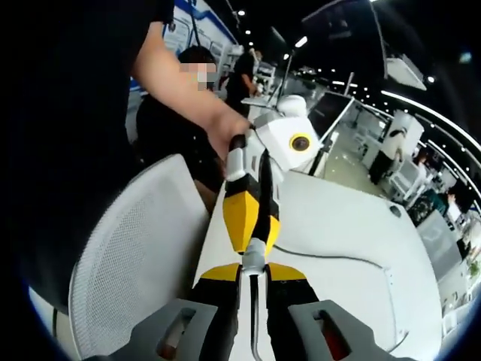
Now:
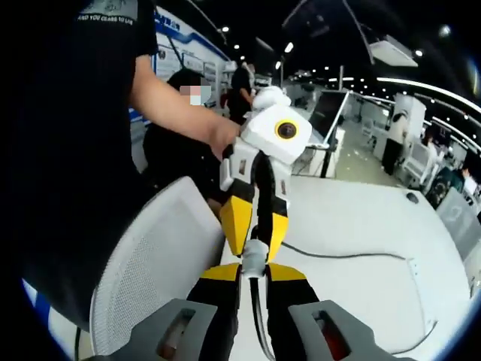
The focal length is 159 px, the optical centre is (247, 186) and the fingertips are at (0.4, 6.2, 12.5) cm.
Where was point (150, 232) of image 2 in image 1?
[135, 209]
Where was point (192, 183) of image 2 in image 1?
[184, 163]
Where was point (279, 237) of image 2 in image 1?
[273, 238]
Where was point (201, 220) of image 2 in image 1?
[187, 201]
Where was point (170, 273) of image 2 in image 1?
[152, 254]
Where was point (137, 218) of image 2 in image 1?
[123, 193]
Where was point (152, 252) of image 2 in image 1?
[135, 230]
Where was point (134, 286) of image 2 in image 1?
[115, 267]
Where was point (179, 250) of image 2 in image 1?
[163, 230]
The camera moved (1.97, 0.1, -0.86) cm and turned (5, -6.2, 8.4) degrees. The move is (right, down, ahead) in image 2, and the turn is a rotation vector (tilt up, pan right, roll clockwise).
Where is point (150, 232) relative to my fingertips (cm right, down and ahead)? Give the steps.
Match in image 1: (135, 209)
Lens distortion: too large to triangulate
Depth by eye: about 24.0 cm
Right of the camera: about -17.5 cm
Down from the camera: about 8.3 cm
From the fingertips = (right, down, depth) - fingertips = (-17.5, 8.3, 24.0) - (0.4, 6.2, 12.5) = (-17.9, 2.1, 11.5) cm
Would closing now pinch that exact spot? no
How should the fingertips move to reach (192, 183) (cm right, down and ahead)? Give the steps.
Match in image 1: (184, 163)
Lens distortion: too large to triangulate
Depth by eye: about 34.8 cm
Right of the camera: about -12.5 cm
Down from the camera: about -0.6 cm
From the fingertips = (right, down, depth) - fingertips = (-12.5, -0.6, 34.8) - (0.4, 6.2, 12.5) = (-12.9, -6.8, 22.3) cm
Would closing now pinch that exact spot? no
